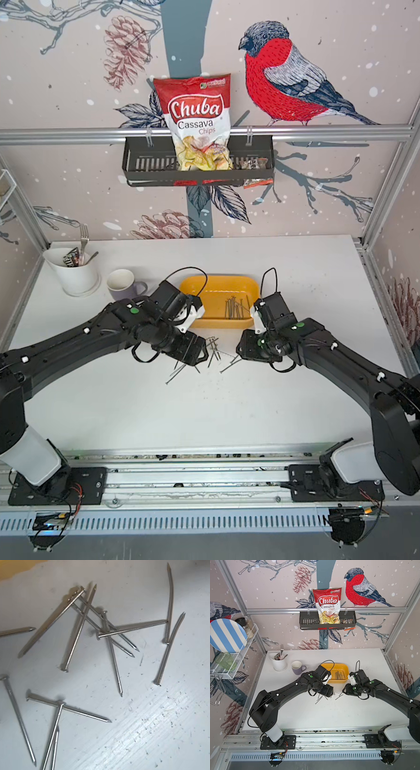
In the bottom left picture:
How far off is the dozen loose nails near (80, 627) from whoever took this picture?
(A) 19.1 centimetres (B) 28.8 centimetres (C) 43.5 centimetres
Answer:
(A)
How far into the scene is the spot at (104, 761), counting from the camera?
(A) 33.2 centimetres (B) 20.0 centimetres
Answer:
(B)
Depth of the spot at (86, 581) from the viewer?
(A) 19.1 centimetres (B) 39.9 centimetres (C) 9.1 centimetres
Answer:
(A)
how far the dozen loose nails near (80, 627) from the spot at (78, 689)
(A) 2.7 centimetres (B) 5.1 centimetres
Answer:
(B)
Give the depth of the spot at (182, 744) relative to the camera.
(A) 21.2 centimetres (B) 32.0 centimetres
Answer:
(A)
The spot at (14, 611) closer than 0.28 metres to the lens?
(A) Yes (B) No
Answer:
(A)
